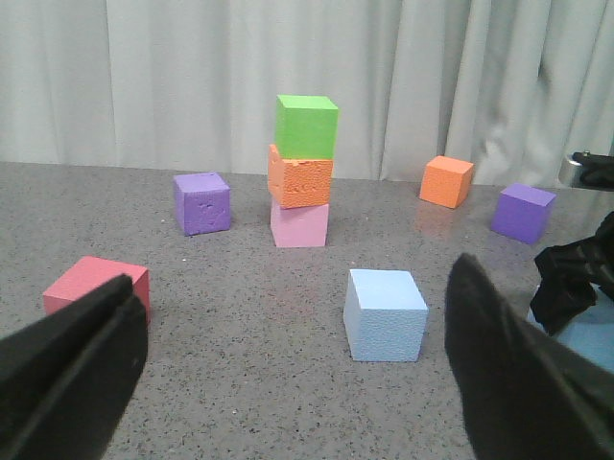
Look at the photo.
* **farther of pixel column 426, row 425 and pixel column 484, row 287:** Pixel column 426, row 425.
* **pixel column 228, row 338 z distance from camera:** 43.6 centimetres.
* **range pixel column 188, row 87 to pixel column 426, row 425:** 58.8 centimetres.
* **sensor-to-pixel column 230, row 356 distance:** 41.7 centimetres.
